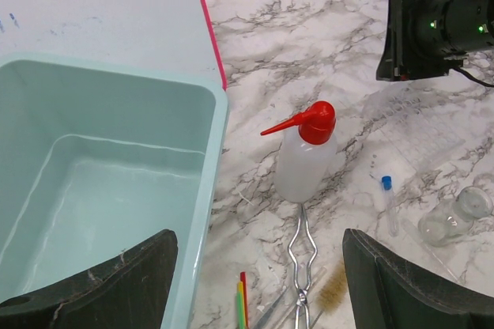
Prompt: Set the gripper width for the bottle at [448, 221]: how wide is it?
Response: About 4.2 cm.

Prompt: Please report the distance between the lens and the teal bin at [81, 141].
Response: Maybe 39.6 cm.

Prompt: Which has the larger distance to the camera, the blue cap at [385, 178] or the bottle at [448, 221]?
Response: the blue cap

